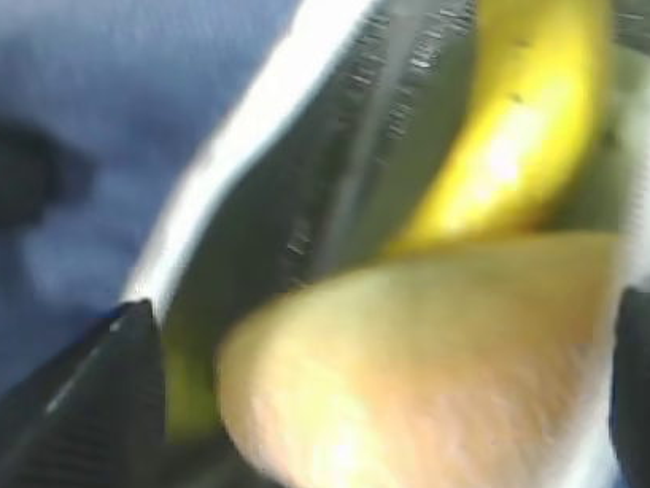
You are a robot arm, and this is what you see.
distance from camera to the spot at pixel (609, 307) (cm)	11
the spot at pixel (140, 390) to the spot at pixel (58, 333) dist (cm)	4
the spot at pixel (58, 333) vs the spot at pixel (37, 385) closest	spot at pixel (37, 385)
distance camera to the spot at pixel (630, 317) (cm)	11
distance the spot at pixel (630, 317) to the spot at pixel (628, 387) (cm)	1
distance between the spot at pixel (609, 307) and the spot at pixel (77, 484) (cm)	7
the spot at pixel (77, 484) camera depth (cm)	9
